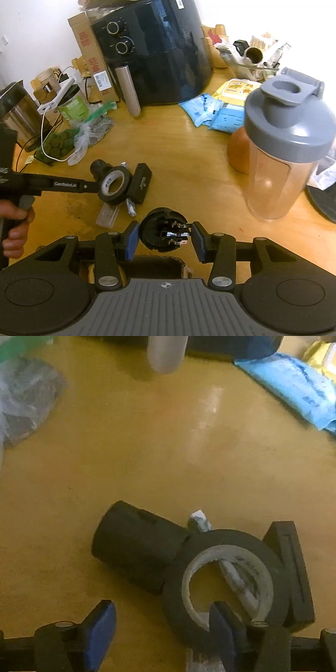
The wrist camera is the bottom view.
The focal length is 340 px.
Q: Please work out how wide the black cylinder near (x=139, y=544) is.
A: Just about 4.6 centimeters.
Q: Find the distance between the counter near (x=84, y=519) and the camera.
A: 22.4 centimeters from the camera.
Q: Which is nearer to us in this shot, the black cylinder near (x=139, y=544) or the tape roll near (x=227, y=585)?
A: The black cylinder is closer to the camera.
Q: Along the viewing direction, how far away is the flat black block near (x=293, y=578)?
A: Estimated at 19.0 centimeters.
